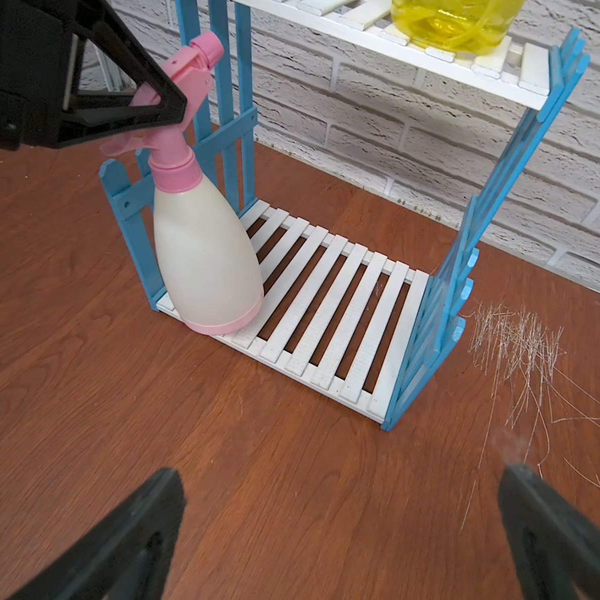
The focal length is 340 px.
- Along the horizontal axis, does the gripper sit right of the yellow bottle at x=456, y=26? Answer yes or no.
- No.
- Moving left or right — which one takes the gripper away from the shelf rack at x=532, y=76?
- Left.
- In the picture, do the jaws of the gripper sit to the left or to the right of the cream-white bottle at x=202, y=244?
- Right.
